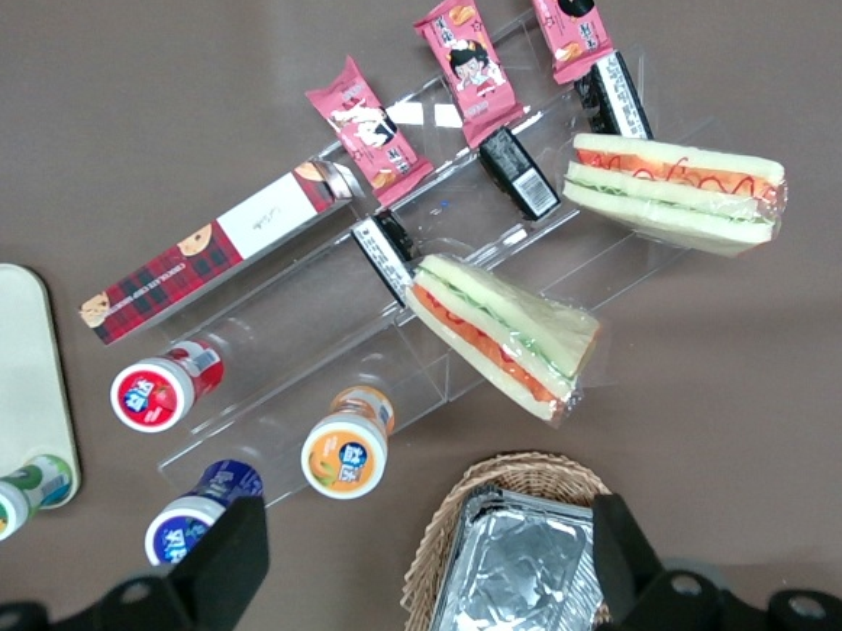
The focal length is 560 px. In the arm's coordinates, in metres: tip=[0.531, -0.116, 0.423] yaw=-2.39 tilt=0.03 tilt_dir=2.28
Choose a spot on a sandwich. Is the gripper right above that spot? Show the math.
Sandwich: at (529, 343)
Where the gripper would land: (457, 333)
Gap right in the image ≈ 0.046 m
Gap up in the image ≈ -0.001 m
Image right, in the arm's axes = (cos(yaw), sin(yaw)) = (cos(-2.39), sin(-2.39)) = (-0.731, -0.683)
Image up, in the arm's axes = (-sin(yaw), cos(yaw)) = (0.683, -0.731)
Move = gap right × image right + gap up × image up = 0.046 × (-0.731, -0.683) + (-0.001) × (0.683, -0.731) = (-0.034, -0.031) m
Target = tip + move = (0.531, -0.116) + (-0.034, -0.031) = (0.497, -0.147) m
Distance to move = √((-0.034)² + (-0.031)²) = 0.046 m
Lined up (within 0.02 m)? 0.046 ≥ 0.02, so no
